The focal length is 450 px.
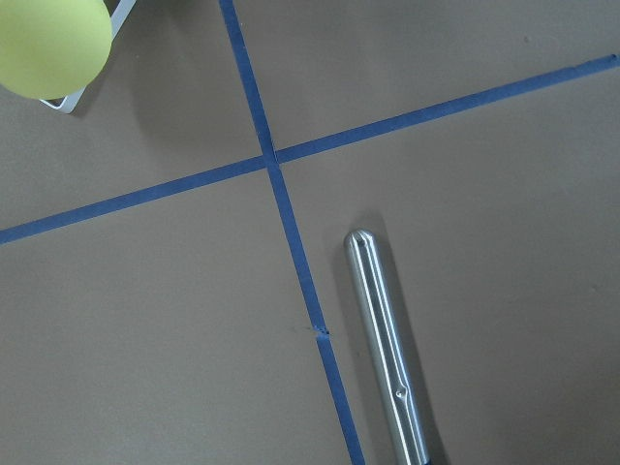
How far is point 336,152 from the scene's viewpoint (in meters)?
0.336

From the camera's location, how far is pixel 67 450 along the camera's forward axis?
34.7 cm

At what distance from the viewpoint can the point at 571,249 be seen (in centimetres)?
33.7

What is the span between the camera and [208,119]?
33.6 centimetres

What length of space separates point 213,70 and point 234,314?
18.3 cm

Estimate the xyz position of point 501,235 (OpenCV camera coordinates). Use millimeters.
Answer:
(143, 1, 337)

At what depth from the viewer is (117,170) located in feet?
1.109

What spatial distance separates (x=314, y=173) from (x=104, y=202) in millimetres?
160

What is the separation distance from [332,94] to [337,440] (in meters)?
0.262

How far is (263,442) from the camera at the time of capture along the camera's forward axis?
345 millimetres

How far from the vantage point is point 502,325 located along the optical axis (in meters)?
0.340

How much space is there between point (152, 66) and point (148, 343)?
8.20 inches

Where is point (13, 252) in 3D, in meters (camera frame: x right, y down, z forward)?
(-0.226, 0.013, 0.342)

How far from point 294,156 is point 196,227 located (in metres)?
0.091

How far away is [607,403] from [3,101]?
512mm

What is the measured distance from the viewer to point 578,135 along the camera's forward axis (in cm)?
33.4

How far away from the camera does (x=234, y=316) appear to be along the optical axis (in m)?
0.342

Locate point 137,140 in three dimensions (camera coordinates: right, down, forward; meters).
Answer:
(-0.130, -0.071, 0.337)
